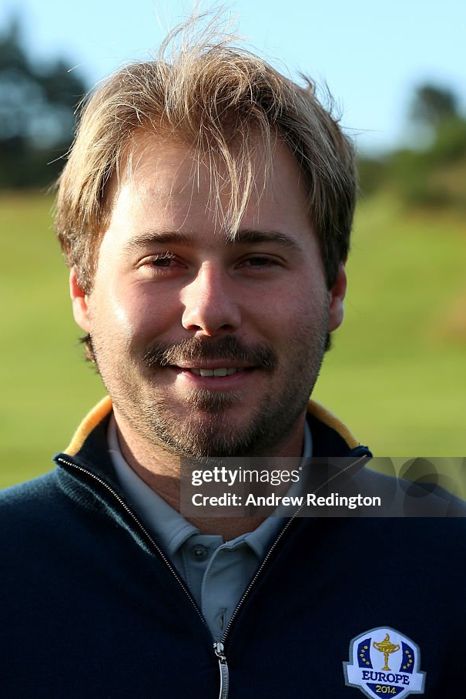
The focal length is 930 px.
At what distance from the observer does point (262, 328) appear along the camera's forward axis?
6.38 ft

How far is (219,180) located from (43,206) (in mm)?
34488

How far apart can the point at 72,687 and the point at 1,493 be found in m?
0.48

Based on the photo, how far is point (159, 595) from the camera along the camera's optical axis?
1.85 m

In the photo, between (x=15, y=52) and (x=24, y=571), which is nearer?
(x=24, y=571)

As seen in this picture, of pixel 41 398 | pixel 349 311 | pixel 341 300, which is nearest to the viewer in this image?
pixel 341 300

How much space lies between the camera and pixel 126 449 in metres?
2.13

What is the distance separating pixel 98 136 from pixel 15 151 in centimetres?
3045

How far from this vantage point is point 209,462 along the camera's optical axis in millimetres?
1998

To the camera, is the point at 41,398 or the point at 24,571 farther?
the point at 41,398

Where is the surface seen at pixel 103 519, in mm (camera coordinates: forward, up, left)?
(1968, -360, 274)

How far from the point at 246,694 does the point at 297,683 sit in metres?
0.10

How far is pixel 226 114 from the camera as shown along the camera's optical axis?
214cm

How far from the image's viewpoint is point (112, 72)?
7.80 ft

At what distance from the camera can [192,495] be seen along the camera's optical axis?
204 cm

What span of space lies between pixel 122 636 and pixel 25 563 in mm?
260

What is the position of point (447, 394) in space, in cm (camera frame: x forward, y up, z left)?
(2359, -115, -543)

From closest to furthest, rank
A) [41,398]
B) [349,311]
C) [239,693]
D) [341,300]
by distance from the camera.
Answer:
[239,693] → [341,300] → [41,398] → [349,311]

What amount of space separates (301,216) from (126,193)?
0.40 meters

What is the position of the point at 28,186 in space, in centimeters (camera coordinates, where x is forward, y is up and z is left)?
(3255, 570, 715)

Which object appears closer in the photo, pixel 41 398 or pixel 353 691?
pixel 353 691

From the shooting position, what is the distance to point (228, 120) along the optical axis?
7.00 feet

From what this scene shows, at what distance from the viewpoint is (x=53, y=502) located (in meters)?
2.02
